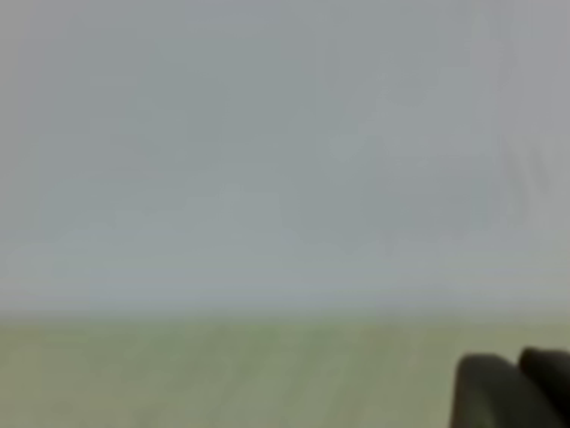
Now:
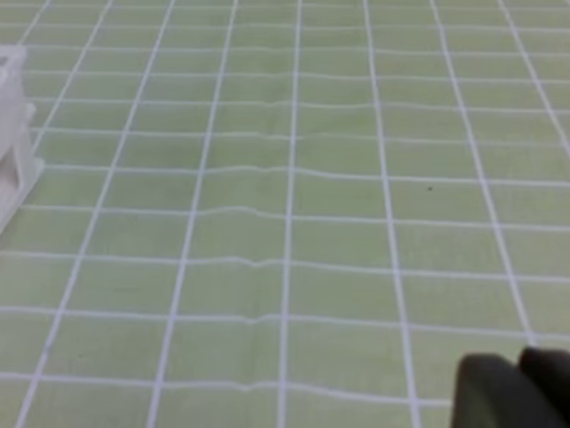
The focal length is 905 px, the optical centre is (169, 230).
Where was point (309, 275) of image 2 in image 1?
out of view
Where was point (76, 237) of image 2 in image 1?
out of view
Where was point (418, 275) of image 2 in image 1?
out of view
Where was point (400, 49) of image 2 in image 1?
out of view
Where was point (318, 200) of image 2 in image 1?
out of view
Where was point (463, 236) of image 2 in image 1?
out of view
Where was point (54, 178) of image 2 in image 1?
out of view
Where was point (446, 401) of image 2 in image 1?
out of view
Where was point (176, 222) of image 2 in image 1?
out of view
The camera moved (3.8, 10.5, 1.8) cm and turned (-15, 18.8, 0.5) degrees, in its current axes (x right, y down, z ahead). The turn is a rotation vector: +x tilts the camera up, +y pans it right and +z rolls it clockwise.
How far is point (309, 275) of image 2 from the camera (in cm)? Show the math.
Same point in image 1: out of view, so can't triangulate
Depth by eye ≈ 40.0 cm
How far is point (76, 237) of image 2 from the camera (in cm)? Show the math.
Same point in image 1: out of view, so can't triangulate
Depth by eye ≈ 43.1 cm
